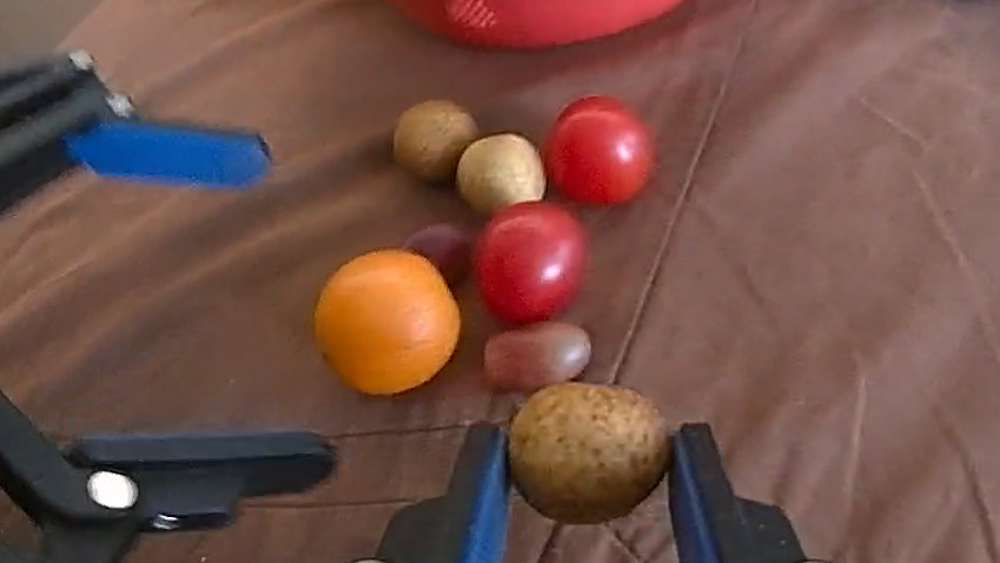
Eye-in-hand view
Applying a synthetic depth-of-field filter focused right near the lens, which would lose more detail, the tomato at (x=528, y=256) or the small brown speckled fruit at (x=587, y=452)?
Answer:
The tomato
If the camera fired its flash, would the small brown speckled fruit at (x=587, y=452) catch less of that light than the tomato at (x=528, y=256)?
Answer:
No
